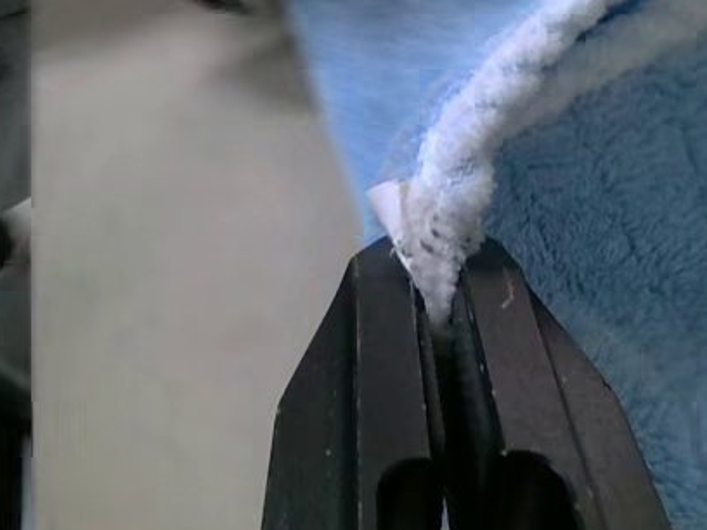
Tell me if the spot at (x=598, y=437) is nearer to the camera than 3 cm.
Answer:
no
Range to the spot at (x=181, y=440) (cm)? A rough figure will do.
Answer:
21 cm
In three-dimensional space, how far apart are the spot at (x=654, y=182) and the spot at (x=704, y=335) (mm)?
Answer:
26 mm
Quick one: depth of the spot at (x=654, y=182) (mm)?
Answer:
103 mm
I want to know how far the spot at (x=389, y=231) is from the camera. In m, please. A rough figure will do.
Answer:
0.08 m
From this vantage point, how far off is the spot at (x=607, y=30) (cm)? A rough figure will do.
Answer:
8 cm
